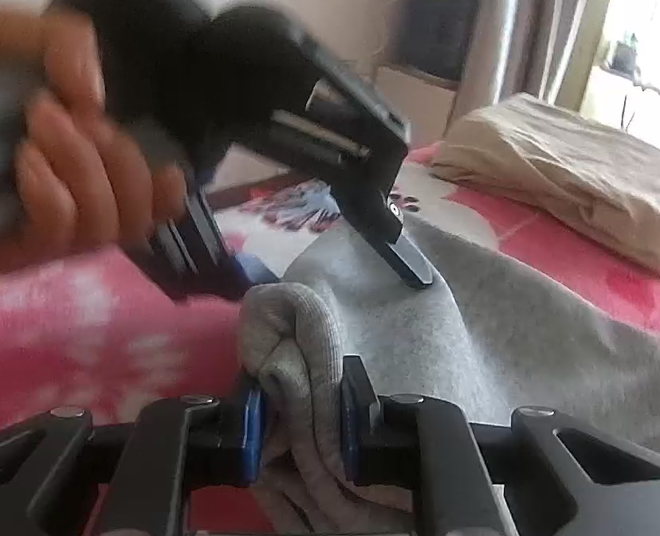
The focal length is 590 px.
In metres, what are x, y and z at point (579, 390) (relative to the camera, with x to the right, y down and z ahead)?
(0.111, 0.056, 0.246)

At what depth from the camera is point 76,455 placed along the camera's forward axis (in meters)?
0.077

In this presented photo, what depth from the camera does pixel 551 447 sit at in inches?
3.13

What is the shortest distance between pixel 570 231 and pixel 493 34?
1063 millimetres

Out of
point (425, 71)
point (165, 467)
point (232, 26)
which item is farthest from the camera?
point (425, 71)

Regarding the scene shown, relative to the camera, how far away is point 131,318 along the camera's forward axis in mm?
275

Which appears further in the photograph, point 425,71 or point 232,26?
point 425,71

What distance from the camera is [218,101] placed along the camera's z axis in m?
0.199

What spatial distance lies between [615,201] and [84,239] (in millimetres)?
388

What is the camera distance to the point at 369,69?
1.518m

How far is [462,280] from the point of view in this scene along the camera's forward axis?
0.287m

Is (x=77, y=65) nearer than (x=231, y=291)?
Yes

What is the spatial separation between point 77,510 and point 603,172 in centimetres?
51.6

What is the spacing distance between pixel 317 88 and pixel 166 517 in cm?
16.2

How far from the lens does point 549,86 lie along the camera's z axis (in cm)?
154.2

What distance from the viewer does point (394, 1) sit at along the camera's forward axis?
4.781 ft

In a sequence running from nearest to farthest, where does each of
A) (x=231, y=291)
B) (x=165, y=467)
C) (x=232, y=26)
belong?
1. (x=165, y=467)
2. (x=232, y=26)
3. (x=231, y=291)

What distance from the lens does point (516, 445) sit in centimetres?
8.6

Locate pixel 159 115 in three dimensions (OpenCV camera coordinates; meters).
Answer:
(-0.061, -0.054, 0.202)

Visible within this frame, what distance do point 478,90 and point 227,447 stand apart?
1.448 m

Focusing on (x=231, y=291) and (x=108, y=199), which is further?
(x=231, y=291)

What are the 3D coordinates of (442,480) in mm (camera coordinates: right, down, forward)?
(15, 28, 73)

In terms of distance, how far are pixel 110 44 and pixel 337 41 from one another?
129.4cm
